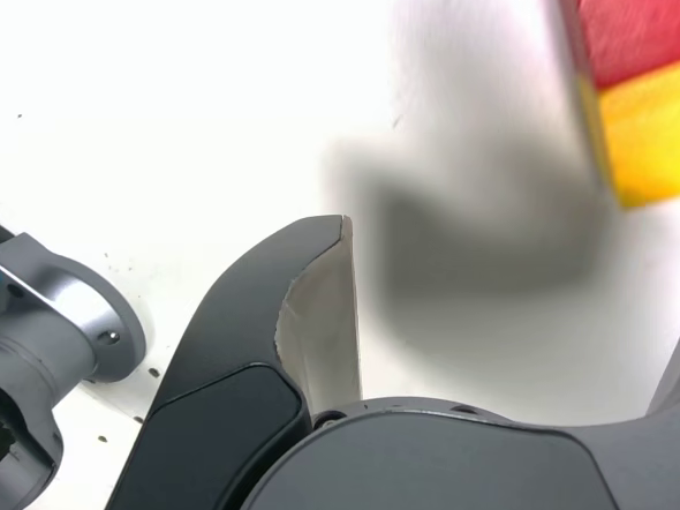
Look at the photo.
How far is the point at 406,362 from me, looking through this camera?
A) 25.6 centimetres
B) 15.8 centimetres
A) 25.6 centimetres
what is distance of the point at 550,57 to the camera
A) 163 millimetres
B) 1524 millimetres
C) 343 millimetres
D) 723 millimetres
A) 163 millimetres
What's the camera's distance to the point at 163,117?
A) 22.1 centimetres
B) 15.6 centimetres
A) 22.1 centimetres
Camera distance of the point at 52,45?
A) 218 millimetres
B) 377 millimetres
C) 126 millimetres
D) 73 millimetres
A) 218 millimetres
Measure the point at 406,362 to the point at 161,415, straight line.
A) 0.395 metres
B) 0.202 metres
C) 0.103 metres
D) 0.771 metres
B) 0.202 metres
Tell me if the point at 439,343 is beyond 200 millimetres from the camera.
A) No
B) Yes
B) Yes
